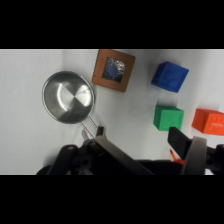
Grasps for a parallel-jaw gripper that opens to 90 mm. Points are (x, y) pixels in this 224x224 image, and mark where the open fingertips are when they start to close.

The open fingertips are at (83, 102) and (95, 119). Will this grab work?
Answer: Yes

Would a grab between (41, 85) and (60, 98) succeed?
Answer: Yes

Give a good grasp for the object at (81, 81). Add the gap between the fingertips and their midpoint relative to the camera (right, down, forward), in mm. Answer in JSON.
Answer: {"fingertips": [[50, 70], [65, 87]], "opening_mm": 56, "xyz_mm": [-148, -93, 328]}

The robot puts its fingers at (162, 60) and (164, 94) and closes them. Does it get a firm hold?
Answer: Yes

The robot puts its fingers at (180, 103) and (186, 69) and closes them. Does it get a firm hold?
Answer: No

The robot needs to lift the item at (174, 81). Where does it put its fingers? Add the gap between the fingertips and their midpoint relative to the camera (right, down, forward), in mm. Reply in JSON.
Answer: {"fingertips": [[157, 93], [180, 63]], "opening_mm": 90, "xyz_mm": [146, -90, 313]}

